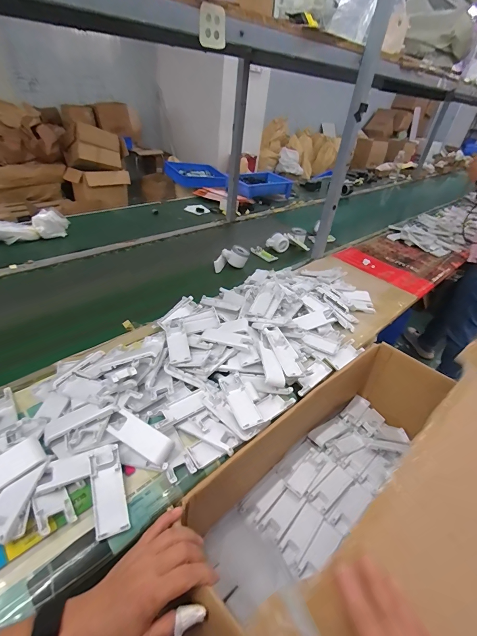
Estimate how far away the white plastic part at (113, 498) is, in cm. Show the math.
Edges: (105, 446), (113, 536)
Actual span ≈ 11.8 cm
Span in the image = √((113 − 105)² + (536 − 446)²) = 90 px
Focal length ≈ 310 px
Depth = focal length × actual span / span in the image = 310 × 11.8 / 90 = 40.6 cm
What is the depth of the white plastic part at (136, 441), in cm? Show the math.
Edges: (109, 423), (166, 462)
Actual span ≈ 10.1 cm
Span in the image = √((166 − 109)² + (462 − 423)²) = 69 px
Depth = focal length × actual span / span in the image = 310 × 10.1 / 69 = 45.4 cm
